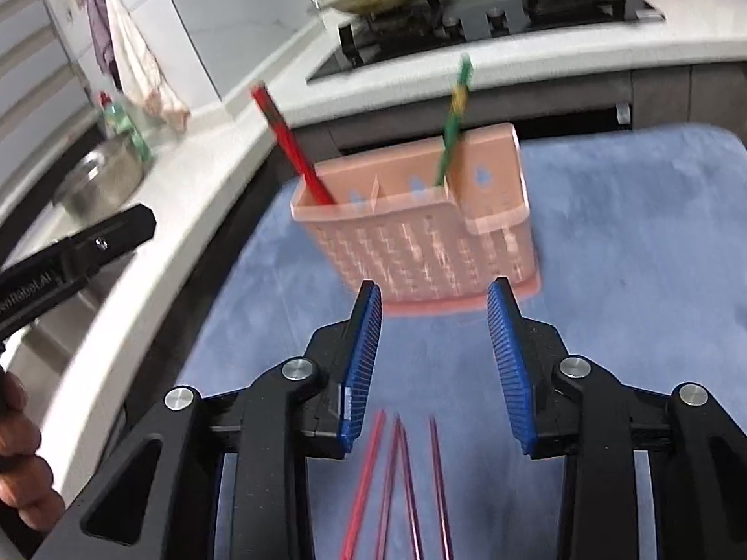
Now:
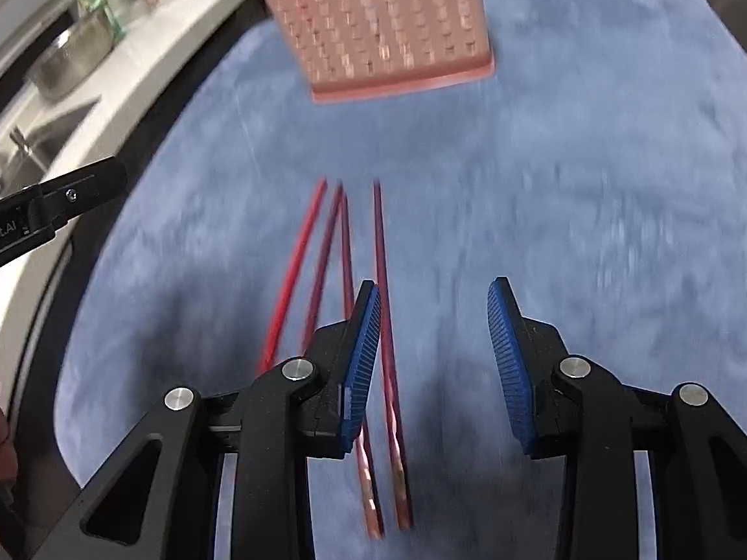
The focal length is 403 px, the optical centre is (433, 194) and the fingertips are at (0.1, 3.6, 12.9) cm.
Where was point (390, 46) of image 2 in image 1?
[436, 276]
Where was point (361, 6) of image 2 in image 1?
[407, 247]
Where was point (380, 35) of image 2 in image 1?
[427, 268]
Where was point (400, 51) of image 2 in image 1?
[446, 277]
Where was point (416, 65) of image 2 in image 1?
[462, 288]
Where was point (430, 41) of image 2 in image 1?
[477, 267]
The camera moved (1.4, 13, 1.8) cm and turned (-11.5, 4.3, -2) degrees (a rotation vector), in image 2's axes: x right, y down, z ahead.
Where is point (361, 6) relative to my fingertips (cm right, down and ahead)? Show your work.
Same point in image 1: (407, 247)
Lens distortion: too large to triangulate
Estimated depth ≈ 30.1 cm
Right of the camera ≈ -5.9 cm
Down from the camera ≈ -15.3 cm
Offset = (right, down, depth) - fingertips = (-5.9, -15.3, 30.1) - (0.1, 3.6, 12.9) = (-6.0, -18.9, 17.2) cm
If I closed now, would that point be between the fingertips? no
